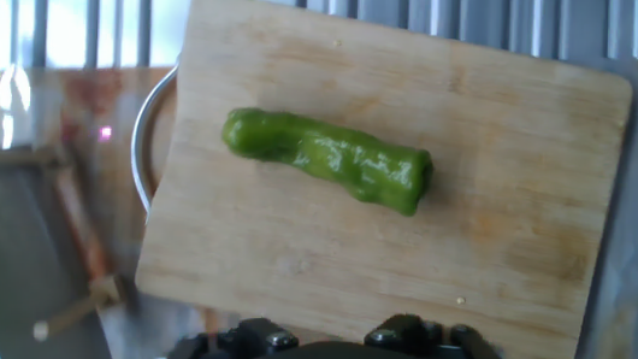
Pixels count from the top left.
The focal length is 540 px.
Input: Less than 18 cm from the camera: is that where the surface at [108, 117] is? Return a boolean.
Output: False
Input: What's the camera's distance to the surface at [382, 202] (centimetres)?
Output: ~37.7 cm
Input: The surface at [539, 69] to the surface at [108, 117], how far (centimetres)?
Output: ~32.9 cm
